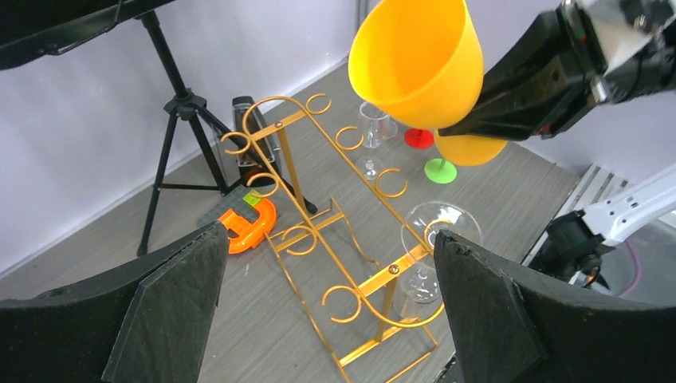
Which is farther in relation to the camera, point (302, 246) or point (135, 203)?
point (135, 203)

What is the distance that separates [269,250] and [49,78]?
47.3cm

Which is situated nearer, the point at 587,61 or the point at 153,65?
the point at 587,61

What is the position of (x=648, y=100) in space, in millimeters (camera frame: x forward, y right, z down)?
(654, 595, -175)

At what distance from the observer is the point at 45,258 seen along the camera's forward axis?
68.9cm

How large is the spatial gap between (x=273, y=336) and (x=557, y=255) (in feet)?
1.697

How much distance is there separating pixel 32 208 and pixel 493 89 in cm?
81.9

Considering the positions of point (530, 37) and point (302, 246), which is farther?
point (302, 246)

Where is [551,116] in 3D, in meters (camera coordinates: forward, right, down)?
(0.275, 0.171, -0.061)

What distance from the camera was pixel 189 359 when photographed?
11.0 cm

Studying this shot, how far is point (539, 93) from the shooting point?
0.250m

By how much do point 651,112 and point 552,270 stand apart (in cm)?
37.1

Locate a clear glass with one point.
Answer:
[462,224]

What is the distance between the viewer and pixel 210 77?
78.3 cm

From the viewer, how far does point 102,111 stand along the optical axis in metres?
0.652

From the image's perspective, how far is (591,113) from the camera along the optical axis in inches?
29.10

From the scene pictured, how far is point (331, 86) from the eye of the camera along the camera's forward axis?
3.255ft

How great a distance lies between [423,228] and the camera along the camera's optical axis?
329 mm

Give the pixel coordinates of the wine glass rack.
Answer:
(388, 274)
